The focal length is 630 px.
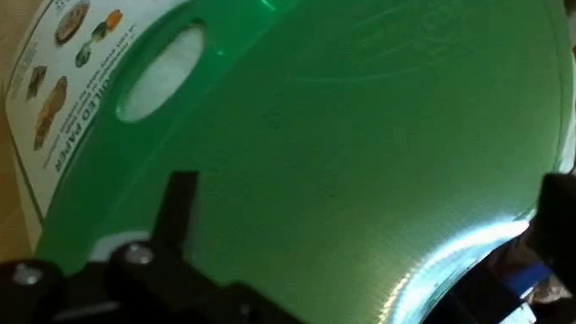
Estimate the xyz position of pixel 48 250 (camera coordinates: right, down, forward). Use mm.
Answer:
(-89, 33, 229)

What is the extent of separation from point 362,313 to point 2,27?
26.4cm

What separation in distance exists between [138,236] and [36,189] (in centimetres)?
9.6

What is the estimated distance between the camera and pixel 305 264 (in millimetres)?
257

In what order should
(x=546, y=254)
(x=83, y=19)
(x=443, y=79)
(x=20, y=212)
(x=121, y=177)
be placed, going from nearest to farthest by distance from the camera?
(x=546, y=254)
(x=121, y=177)
(x=443, y=79)
(x=83, y=19)
(x=20, y=212)

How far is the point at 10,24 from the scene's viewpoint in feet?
1.199

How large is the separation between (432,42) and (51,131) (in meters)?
0.177

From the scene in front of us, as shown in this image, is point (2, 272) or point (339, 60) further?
point (339, 60)

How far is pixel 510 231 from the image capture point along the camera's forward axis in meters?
0.332

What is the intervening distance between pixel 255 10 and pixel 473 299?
1.165ft

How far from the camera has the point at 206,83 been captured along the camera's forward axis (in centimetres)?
20.5

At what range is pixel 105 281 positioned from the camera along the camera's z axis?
11.2 cm

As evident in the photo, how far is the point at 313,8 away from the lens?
21.0 cm

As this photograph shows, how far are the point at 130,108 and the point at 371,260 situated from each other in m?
0.126

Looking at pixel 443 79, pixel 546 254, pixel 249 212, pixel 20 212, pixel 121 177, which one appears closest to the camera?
pixel 546 254

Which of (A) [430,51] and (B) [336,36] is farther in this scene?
(A) [430,51]

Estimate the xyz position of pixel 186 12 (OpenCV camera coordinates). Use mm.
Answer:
(-36, -53, 219)

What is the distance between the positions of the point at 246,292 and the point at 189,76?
0.125 m

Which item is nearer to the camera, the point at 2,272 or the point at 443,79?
the point at 2,272

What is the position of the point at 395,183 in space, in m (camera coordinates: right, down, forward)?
(0.044, 0.009, 0.264)

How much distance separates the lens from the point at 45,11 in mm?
349

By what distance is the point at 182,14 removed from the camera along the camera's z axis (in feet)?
0.719

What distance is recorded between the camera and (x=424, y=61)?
9.57 inches
